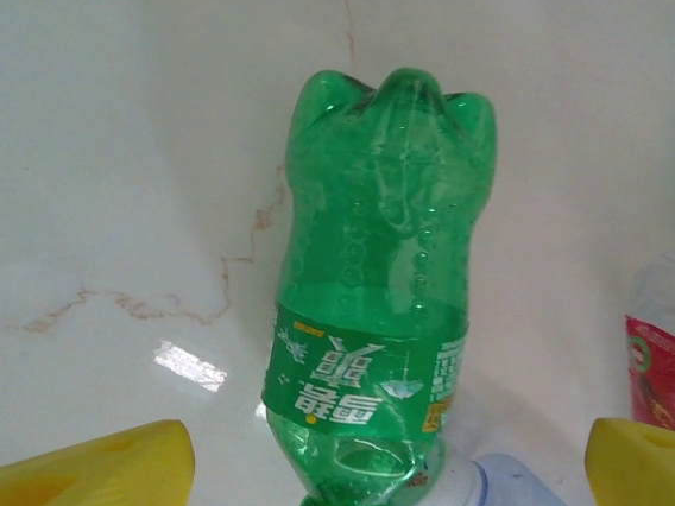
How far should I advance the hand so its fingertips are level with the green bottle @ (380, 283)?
About 3.8 centimetres
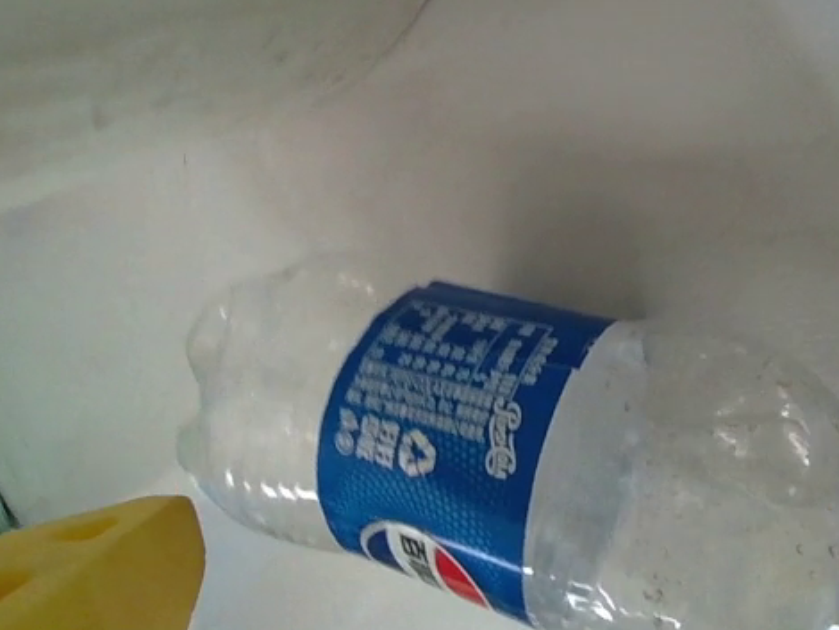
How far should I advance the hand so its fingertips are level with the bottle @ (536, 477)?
About 0.9 centimetres
